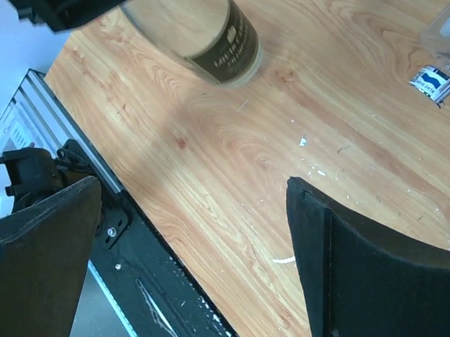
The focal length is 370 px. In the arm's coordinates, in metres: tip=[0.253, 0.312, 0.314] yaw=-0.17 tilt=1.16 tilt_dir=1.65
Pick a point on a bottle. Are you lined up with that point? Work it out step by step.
Bottle: at (187, 16)
Spot straight below the gripper: (337, 209)
Gap right in the picture ≈ -0.070 m
Gap up in the picture ≈ 0.151 m
Picture right, in the arm's axes = (cos(yaw), sin(yaw)) = (cos(-0.17), sin(-0.17)) = (0.986, -0.169)
Picture up, in the arm's axes = (-sin(yaw), cos(yaw)) = (0.169, 0.986)
Move = gap right × picture right + gap up × picture up = -0.070 × (0.986, -0.169) + 0.151 × (0.169, 0.986) = (-0.044, 0.161) m
New position = tip + move = (0.253, 0.312) + (-0.044, 0.161) = (0.209, 0.473) m
Distance to move = √((-0.044)² + 0.161²) = 0.167 m
Lined up (within 0.02 m)? 0.167 ≥ 0.02, so no
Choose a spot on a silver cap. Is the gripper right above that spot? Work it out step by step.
Silver cap: at (431, 81)
Spot straight below the gripper: (337, 209)
Gap right in the picture ≈ 0.099 m
Gap up in the picture ≈ 0.096 m
Picture right, in the arm's axes = (cos(yaw), sin(yaw)) = (cos(-0.17), sin(-0.17)) = (0.986, -0.169)
Picture up, in the arm's axes = (-sin(yaw), cos(yaw)) = (0.169, 0.986)
Move = gap right × picture right + gap up × picture up = 0.099 × (0.986, -0.169) + 0.096 × (0.169, 0.986) = (0.114, 0.078) m
New position = tip + move = (0.253, 0.312) + (0.114, 0.078) = (0.367, 0.390) m
Distance to move = √(0.114² + 0.078²) = 0.138 m
Lined up (within 0.02 m)? 0.138 ≥ 0.02, so no
